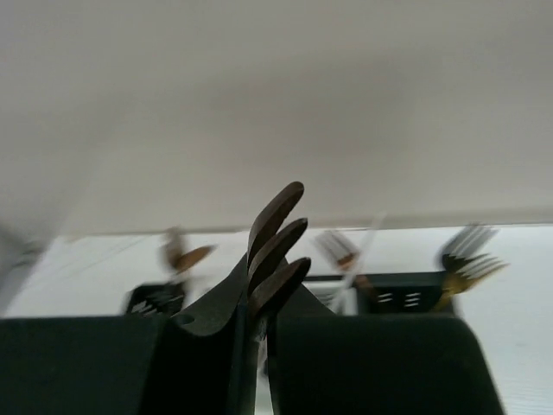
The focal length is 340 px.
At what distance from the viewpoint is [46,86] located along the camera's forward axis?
0.411m

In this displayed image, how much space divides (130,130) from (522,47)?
44.9 centimetres

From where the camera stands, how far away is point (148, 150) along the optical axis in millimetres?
480

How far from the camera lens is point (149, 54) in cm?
36.2

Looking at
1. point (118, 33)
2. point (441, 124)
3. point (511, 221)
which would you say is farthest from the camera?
point (511, 221)

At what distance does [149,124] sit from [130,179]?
0.437 feet

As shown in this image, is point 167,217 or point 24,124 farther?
point 167,217

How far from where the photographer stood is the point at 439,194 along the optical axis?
0.485 m

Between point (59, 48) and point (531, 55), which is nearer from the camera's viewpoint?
point (531, 55)

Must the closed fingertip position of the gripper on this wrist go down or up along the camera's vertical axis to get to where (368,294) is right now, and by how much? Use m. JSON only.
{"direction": "down", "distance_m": 0.067}

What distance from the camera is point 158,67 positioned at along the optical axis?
37.4cm

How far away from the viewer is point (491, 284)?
0.445 m

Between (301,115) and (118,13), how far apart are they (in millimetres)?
213

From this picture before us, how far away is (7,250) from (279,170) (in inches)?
27.40

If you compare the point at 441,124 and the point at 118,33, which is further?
the point at 441,124

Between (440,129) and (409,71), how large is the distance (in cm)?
9.0

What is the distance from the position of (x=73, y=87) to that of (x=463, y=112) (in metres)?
0.454

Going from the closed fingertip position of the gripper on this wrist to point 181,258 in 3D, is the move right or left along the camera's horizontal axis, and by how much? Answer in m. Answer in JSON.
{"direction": "left", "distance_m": 0.102}

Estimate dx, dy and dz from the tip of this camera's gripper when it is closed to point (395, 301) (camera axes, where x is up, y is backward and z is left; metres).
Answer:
(-0.076, -0.207, -0.128)

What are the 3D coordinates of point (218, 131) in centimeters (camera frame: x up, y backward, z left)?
(10.0, -43.8, 7.7)

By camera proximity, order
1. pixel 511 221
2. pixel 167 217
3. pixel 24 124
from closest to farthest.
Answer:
pixel 24 124, pixel 511 221, pixel 167 217

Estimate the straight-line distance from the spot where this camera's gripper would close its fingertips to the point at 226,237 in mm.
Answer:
470

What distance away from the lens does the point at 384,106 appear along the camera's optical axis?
38.0 cm

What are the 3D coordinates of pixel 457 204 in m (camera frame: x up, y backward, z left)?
(0.008, -0.498, -0.264)

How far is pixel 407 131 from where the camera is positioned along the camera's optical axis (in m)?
0.403

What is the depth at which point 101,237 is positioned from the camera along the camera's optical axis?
2.274ft

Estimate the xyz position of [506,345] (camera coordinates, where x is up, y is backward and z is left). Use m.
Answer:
(-0.160, -0.398, -0.270)
